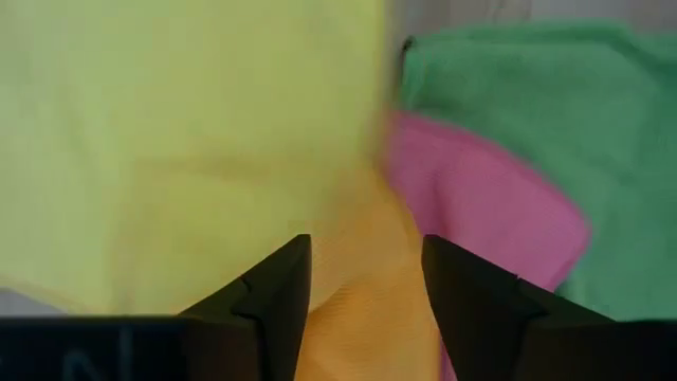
> how far away is point (497,133) from the camera in this shot
175 millimeters
> Quick one: depth of the orange towel located at (360,318)?
156 millimeters
> Along the viewing direction, how far away is point (482,95)?
179 millimeters
